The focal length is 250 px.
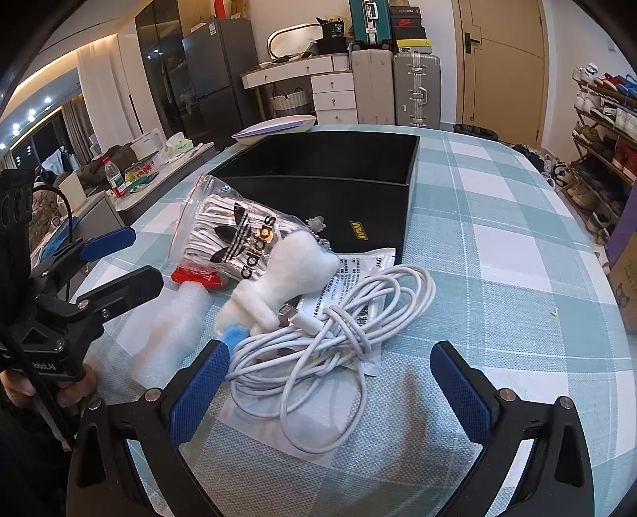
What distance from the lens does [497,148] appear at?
0.380 meters

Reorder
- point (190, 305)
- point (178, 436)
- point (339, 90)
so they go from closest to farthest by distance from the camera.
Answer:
point (178, 436), point (190, 305), point (339, 90)

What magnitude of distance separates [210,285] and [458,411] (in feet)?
0.604

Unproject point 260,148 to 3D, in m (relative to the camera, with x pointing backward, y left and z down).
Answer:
(-0.244, 0.080, -0.145)

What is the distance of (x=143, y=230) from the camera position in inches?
11.73

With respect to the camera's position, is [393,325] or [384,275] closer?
[393,325]

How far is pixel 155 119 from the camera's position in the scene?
6.636 feet

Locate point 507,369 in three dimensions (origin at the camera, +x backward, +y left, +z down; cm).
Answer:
(-11.8, -11.3, 6.0)

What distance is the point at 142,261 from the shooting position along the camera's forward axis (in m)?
0.240

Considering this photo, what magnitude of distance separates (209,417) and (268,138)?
28.3cm

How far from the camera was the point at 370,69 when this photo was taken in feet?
4.271

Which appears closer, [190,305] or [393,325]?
[393,325]

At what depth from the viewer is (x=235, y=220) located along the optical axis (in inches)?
6.37

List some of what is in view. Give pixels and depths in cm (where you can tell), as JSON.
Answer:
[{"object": "white plush toy", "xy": [278, 282], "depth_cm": 13.5}, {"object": "coiled white cable", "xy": [327, 330]}]

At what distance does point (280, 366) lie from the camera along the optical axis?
0.131m

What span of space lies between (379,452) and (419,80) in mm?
1964

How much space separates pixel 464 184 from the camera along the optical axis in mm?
271

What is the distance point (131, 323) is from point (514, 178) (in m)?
0.536
